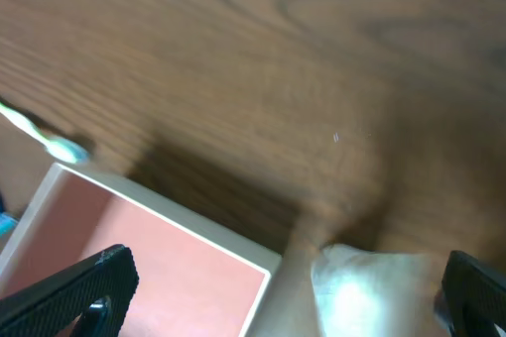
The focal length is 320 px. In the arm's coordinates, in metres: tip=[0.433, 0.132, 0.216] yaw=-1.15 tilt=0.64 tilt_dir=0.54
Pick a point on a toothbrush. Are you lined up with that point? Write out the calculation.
Toothbrush: pixel (63, 149)
Spot straight below the gripper: (304, 241)
Offset right in the image ≈ -0.251 m
Offset up in the image ≈ 0.090 m
Image right, in the arm's axes = (cos(yaw), sin(yaw)) = (cos(-1.15), sin(-1.15)) = (0.408, -0.913)
Image up, in the arm's axes = (-sin(yaw), cos(yaw)) = (0.913, 0.408)
Move = offset right × image right + offset up × image up = -0.251 × (0.408, -0.913) + 0.090 × (0.913, 0.408) = (-0.020, 0.266) m
Goal = tip + move = (0.433, 0.132) + (-0.020, 0.266) = (0.413, 0.398) m
Length of the move = √((-0.020)² + 0.266²) = 0.267 m
Lined up (within 0.02 m)? 0.267 ≥ 0.02, so no
